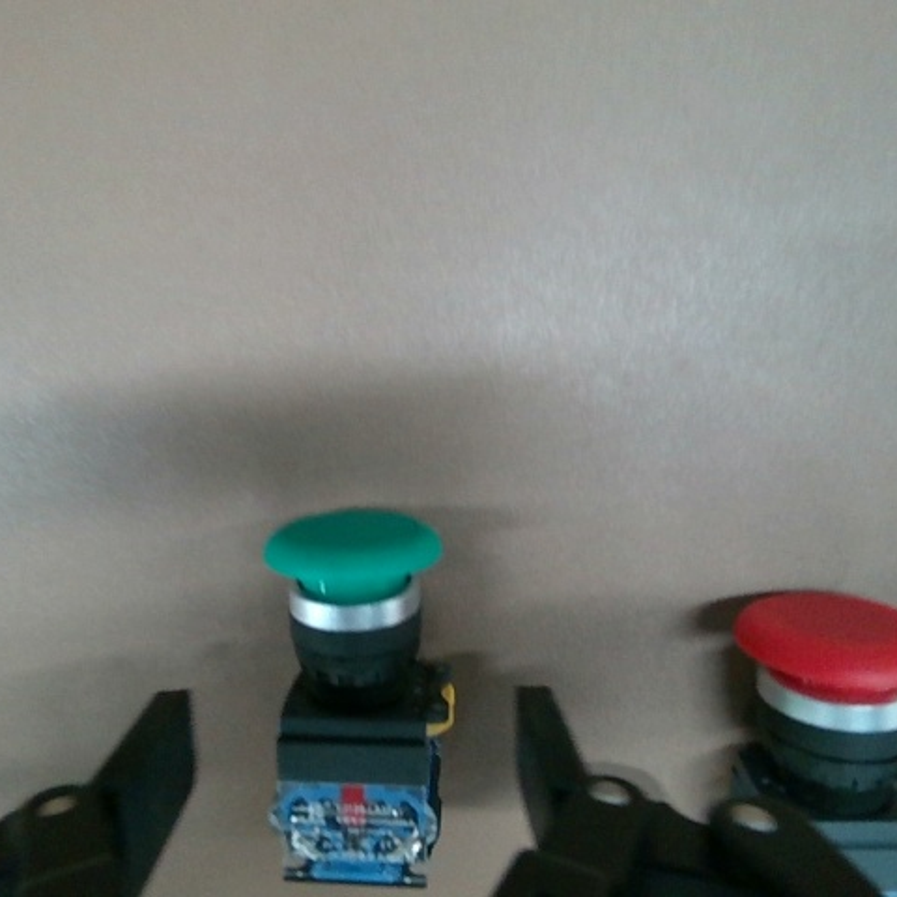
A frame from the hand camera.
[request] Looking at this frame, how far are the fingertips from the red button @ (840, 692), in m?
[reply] 0.101 meters from the fingertips.
